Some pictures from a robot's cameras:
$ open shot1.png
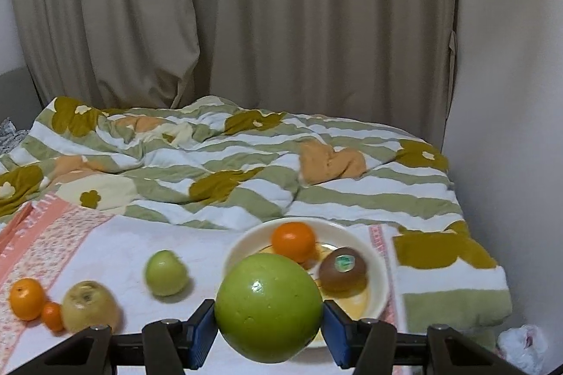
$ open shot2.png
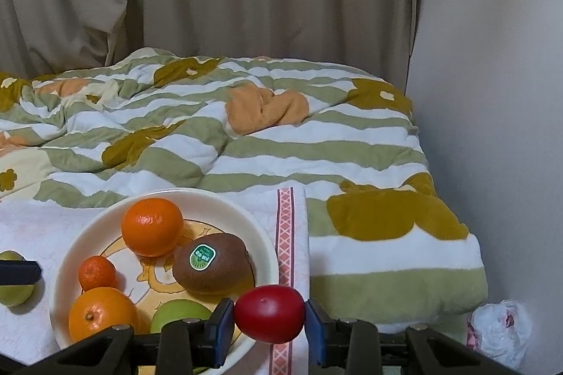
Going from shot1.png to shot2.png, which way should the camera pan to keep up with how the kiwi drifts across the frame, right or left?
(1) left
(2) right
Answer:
(1)
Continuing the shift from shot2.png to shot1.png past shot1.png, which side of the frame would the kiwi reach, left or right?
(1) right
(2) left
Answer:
(1)
